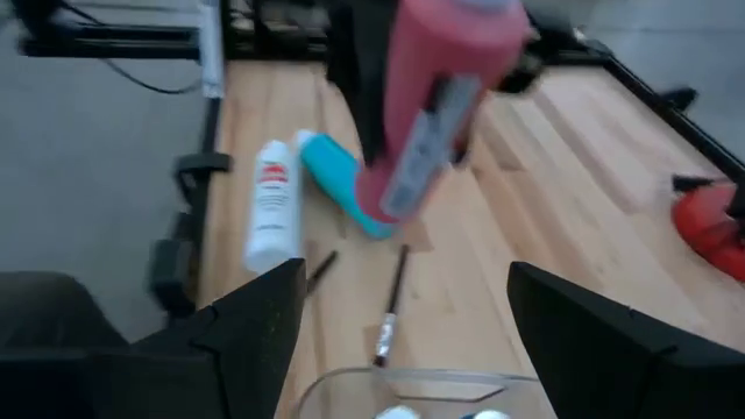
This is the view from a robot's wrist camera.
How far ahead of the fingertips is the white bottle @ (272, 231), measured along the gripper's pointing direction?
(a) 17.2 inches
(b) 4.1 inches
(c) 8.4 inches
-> c
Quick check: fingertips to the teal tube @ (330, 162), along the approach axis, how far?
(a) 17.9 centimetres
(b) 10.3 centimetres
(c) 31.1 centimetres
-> c
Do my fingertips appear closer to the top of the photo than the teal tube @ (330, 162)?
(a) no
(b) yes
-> a
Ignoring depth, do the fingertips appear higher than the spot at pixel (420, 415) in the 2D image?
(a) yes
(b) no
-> a
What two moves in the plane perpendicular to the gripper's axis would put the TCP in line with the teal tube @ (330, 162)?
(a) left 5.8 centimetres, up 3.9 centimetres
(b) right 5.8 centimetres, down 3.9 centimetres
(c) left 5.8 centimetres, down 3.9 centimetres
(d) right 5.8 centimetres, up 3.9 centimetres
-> c
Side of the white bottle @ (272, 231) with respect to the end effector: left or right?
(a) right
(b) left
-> b
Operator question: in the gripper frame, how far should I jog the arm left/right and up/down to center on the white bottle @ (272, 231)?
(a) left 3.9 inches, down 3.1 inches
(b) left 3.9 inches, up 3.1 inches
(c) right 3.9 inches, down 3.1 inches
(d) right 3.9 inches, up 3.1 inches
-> a
